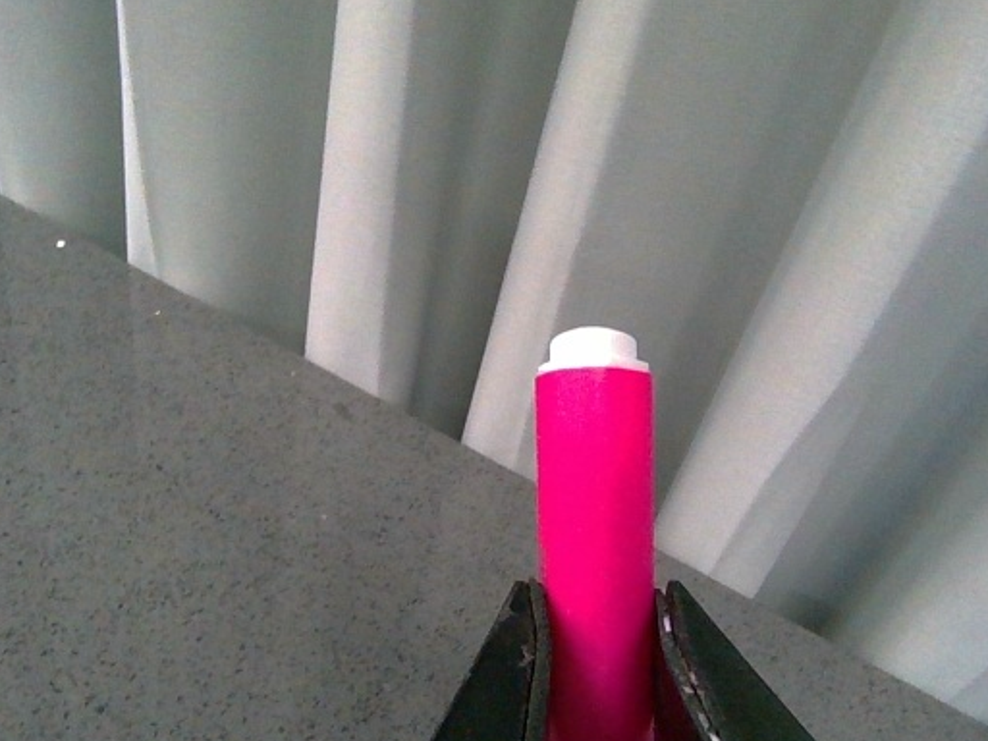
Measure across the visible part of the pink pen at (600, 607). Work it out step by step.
True size: about 1.2 cm
Edges: (548, 607), (653, 607)
Size in pixels = 653 - 548 = 105 px
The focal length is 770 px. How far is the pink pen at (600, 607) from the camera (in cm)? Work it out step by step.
Depth = focal length * true size / size in pixels = 770 * 1.2 / 105 = 8.8 cm
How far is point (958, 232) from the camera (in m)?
0.288
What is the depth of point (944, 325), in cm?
32.5
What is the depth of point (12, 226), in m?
0.531
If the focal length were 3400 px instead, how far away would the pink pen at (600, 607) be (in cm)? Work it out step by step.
Depth = focal length * true size / size in pixels = 3400 * 1.2 / 105 = 38.9 cm
